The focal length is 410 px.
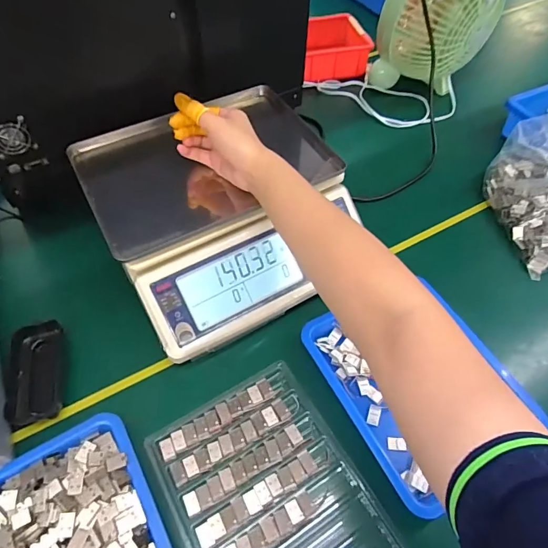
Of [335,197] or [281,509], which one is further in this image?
[335,197]

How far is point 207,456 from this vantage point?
0.400 m

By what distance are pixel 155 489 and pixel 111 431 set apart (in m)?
0.070

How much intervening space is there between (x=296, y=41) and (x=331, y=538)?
0.643m

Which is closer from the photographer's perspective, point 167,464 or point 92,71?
point 167,464

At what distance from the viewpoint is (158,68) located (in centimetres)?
58.4

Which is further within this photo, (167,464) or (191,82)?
(191,82)

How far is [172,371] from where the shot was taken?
17.95 inches

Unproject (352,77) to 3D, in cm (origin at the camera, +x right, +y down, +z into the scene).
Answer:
(14.9, -37.6, 78.3)

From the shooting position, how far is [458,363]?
0.246 m

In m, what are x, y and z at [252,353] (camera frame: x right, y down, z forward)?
(-0.025, 0.092, 0.475)

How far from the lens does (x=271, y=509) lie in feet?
1.226

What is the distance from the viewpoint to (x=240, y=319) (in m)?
0.461

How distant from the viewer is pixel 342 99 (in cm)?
76.5

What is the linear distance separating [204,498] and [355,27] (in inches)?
33.11

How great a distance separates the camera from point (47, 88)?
0.524 m

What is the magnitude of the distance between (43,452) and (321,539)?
0.893ft

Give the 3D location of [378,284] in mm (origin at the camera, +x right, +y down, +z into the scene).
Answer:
(78, 8, 306)

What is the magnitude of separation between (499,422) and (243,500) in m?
0.254

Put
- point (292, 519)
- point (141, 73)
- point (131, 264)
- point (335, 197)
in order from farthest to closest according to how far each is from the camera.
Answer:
point (141, 73), point (335, 197), point (131, 264), point (292, 519)

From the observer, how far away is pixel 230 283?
0.459 metres

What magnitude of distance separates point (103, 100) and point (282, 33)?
278mm

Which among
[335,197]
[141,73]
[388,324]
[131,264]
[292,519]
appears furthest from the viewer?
[141,73]
